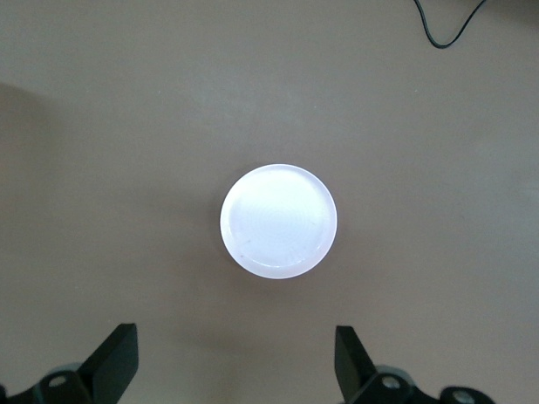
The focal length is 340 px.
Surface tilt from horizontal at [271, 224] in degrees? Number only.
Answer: 1
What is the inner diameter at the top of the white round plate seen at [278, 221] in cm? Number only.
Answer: 17.2
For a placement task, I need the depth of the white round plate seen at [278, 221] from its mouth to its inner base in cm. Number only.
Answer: 1.2
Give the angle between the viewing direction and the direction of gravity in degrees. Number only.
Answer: 8
